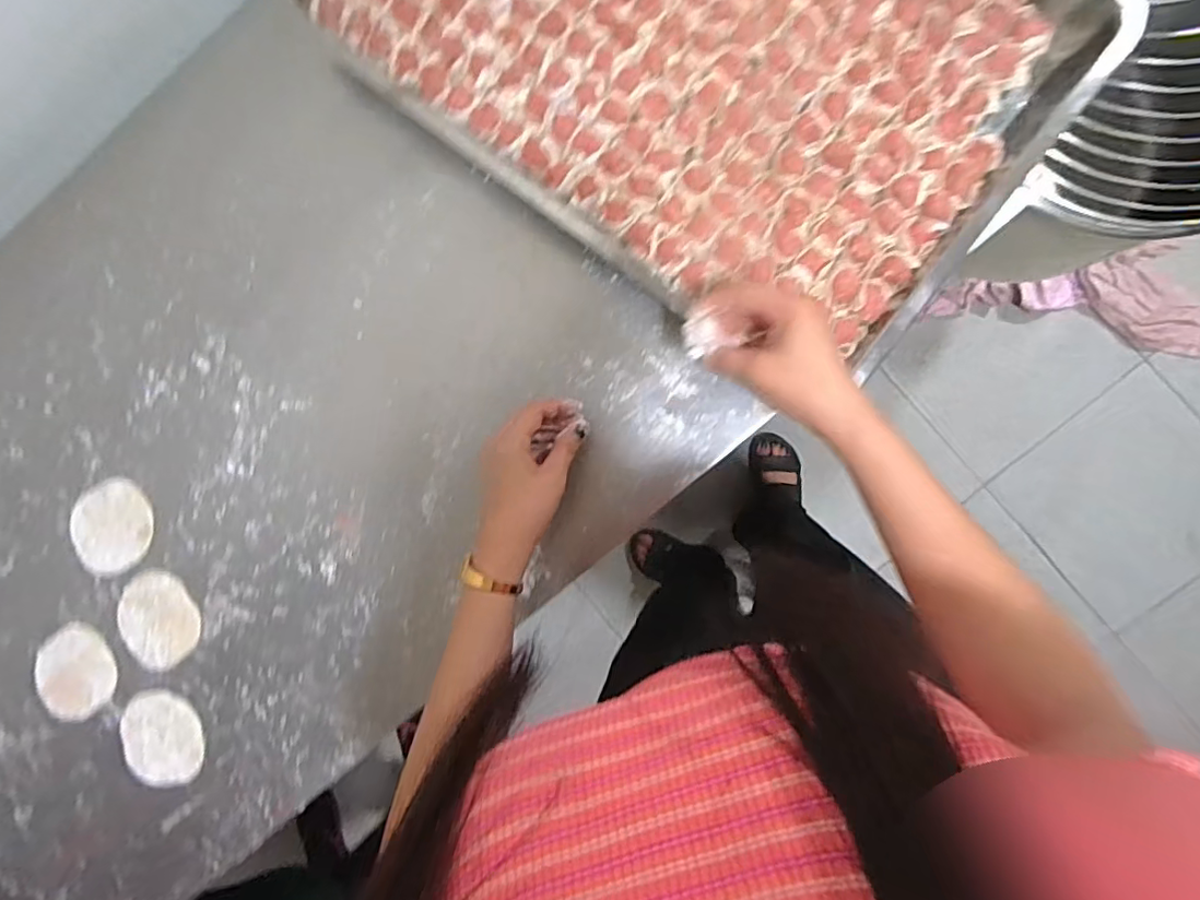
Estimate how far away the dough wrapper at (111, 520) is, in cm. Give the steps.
Endpoints: (112, 477), (112, 576)
True size ≈ 9.4 cm
Size in the image = 576 − 477 = 99 px
Focal length ≈ 620 px
Distance = focal length × true size / size in the image = 620 × 9.4 / 99 = 58.9 cm
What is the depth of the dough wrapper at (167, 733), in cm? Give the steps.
Endpoints: (162, 689), (162, 788)
True size ≈ 9.3 cm
Size in the image = 788 − 689 = 99 px
Distance = focal length × true size / size in the image = 620 × 9.3 / 99 = 58.2 cm
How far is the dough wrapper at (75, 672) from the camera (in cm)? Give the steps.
Endpoints: (77, 622), (76, 722)
True size ≈ 9.8 cm
Size in the image = √((77 − 76)² + (722 − 622)²) = 100 px
Distance = focal length × true size / size in the image = 620 × 9.8 / 100 = 60.8 cm
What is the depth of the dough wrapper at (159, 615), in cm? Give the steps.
Endpoints: (159, 570), (159, 672)
True size ≈ 9.7 cm
Size in the image = 672 − 570 = 102 px
Distance = focal length × true size / size in the image = 620 × 9.7 / 102 = 59.0 cm
